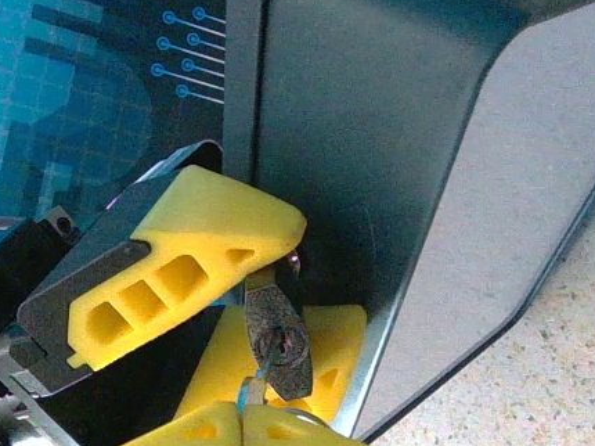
Q1. To move the dark blue swirl-painted tin at column 417, row 74 off the picture by the shortest route, should it be slid left or right?
A1. right

Q2. Which side edge of the frame is the dark blue swirl-painted tin at column 417, row 74 farthest from: left or right?
A2. left

